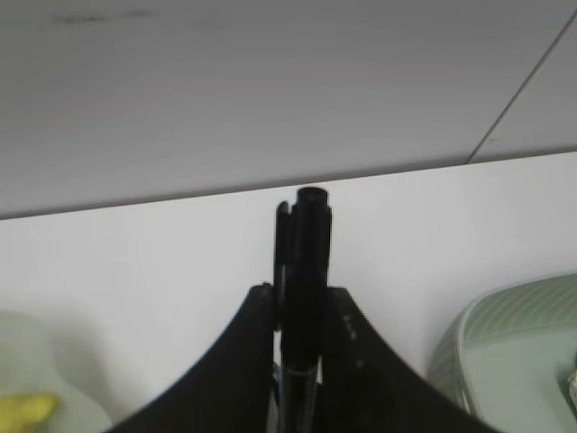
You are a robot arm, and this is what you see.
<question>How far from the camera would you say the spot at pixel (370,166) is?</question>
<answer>About 37.9 cm from the camera.</answer>
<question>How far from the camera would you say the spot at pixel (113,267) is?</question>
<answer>About 32.1 cm from the camera.</answer>
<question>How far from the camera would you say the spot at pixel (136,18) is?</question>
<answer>About 21.9 cm from the camera.</answer>
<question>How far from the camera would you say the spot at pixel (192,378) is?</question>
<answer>About 7.6 cm from the camera.</answer>
